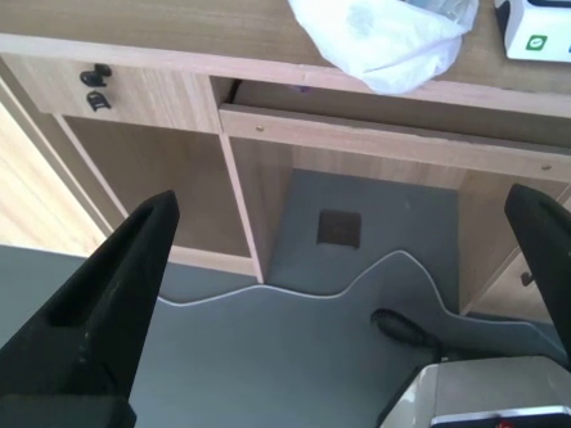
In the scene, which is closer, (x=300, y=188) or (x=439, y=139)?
(x=439, y=139)

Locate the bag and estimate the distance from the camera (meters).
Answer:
[385,27], 0.407 meters

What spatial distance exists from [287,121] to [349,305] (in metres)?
0.605

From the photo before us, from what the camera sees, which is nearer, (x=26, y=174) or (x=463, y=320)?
(x=26, y=174)

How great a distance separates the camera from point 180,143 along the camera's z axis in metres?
1.080

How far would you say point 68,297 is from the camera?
9.0 centimetres

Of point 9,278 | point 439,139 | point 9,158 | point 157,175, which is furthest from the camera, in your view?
point 9,278

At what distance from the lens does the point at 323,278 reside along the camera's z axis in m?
1.073

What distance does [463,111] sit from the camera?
547mm

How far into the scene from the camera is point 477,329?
98.3 cm

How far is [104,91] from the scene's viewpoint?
0.576 meters

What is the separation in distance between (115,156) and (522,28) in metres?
0.698

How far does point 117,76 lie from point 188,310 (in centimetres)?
64.7

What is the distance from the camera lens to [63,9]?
1.762ft

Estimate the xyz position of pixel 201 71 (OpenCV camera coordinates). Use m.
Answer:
(-0.098, -0.165, 0.496)

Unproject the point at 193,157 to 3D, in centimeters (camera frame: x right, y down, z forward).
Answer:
(-24.6, -14.9, 113.7)

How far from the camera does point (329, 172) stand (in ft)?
4.111

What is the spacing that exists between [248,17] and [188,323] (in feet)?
2.439
